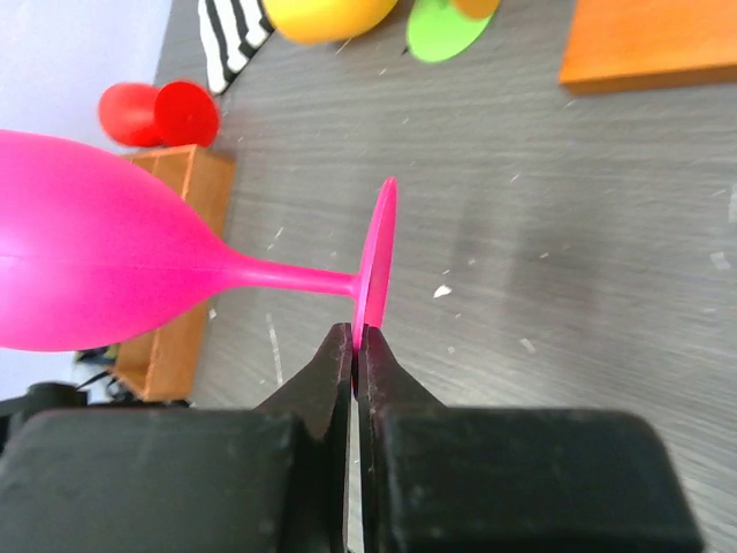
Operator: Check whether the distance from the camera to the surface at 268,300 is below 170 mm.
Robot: no
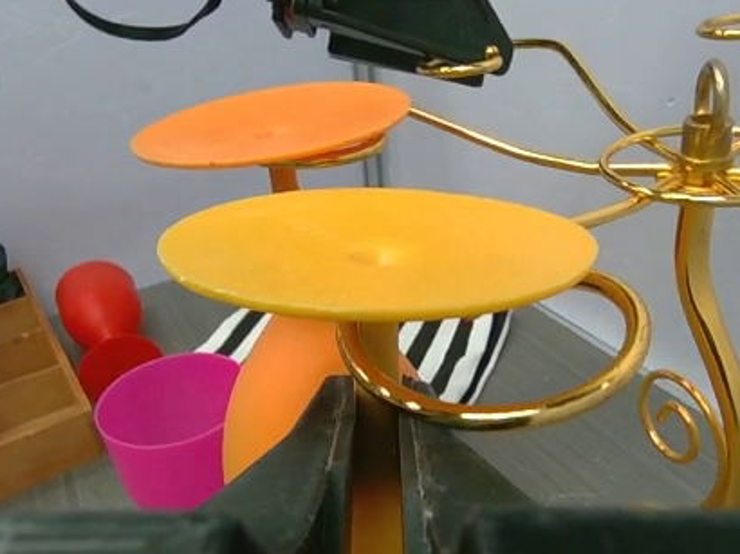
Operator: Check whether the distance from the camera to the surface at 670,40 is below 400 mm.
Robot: no
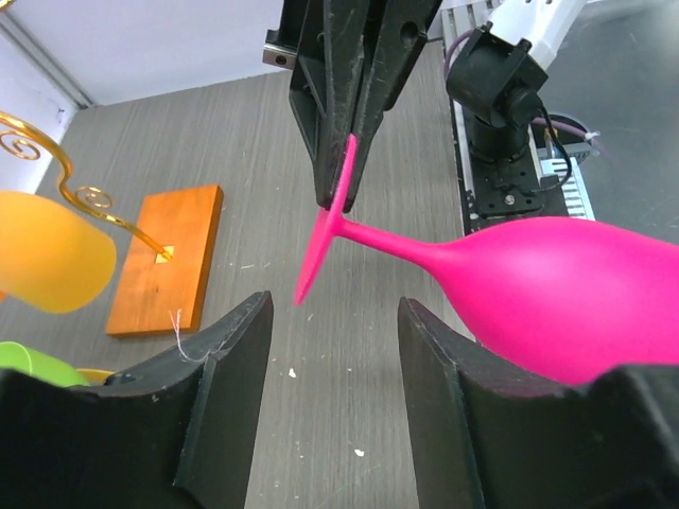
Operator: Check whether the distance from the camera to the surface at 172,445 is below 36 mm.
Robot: no
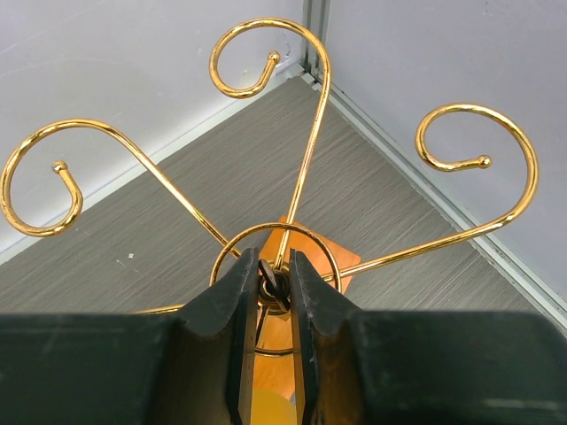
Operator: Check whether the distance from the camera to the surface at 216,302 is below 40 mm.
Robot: no
